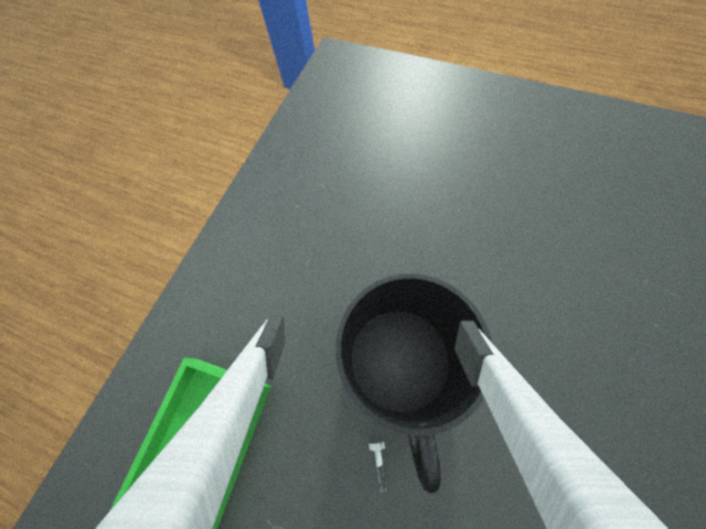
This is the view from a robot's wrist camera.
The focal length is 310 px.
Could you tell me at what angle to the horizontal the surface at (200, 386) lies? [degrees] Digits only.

0

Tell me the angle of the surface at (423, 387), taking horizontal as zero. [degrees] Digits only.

0

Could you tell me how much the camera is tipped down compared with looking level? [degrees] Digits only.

69

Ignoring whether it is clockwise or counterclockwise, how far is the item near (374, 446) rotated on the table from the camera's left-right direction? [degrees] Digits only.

83

